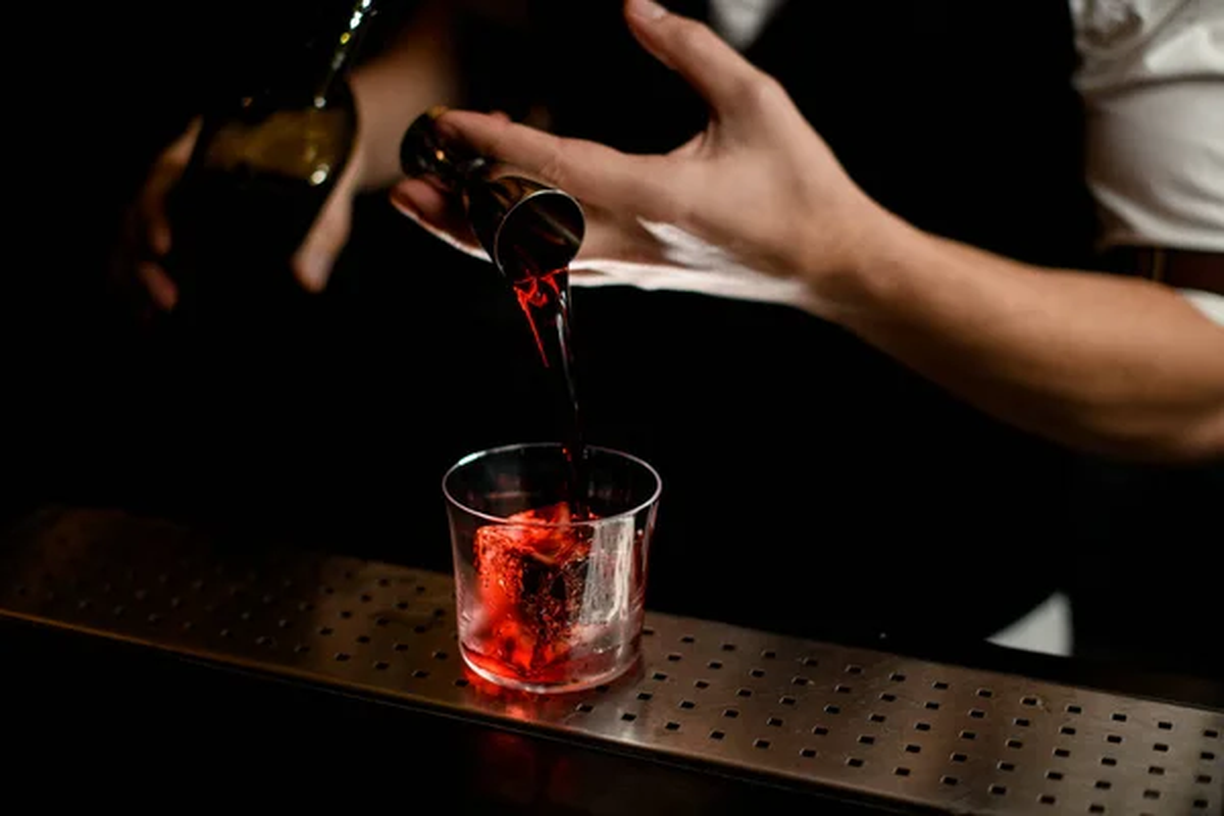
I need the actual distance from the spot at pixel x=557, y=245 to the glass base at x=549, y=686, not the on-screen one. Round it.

17 centimetres.

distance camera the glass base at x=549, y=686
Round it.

76 centimetres.

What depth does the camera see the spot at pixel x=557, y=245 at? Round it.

75 centimetres.

